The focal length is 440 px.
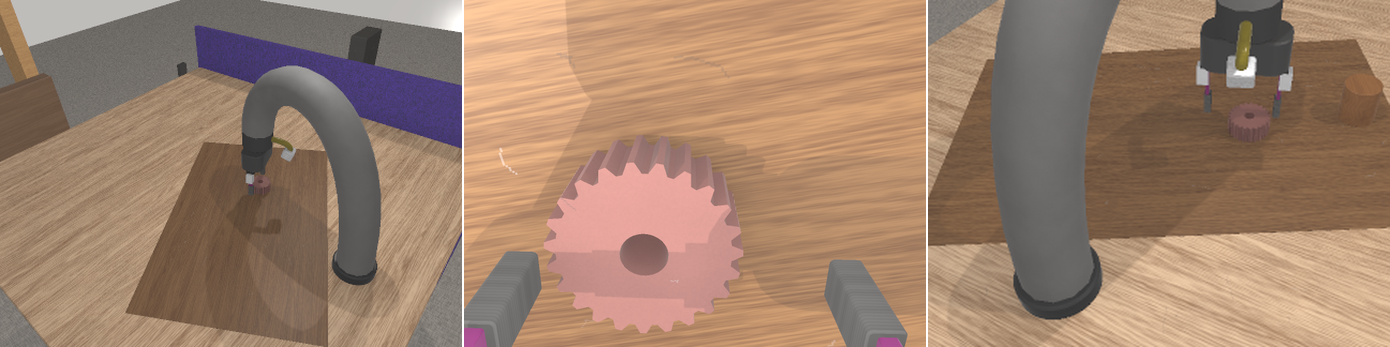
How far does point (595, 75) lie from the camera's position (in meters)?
0.12

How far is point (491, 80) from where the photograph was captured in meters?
0.13

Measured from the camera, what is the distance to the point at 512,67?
124mm

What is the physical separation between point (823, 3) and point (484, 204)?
0.389 ft

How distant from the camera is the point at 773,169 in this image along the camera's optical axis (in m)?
0.14

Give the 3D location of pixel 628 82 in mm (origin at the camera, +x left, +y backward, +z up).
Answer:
(19, -126, 26)

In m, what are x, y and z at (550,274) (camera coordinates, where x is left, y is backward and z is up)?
(0.050, -0.151, -0.035)

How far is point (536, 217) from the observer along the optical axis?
14.3 cm

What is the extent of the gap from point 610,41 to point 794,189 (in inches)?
2.81

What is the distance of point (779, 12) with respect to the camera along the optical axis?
0.12 metres

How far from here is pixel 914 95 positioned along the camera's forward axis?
0.422 ft

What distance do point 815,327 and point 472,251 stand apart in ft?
0.41

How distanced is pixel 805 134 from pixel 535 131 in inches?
3.21

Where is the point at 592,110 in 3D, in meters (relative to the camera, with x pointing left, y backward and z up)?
(0.030, -0.129, 0.018)

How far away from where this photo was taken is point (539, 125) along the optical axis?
0.429 ft

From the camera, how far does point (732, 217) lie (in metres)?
0.12
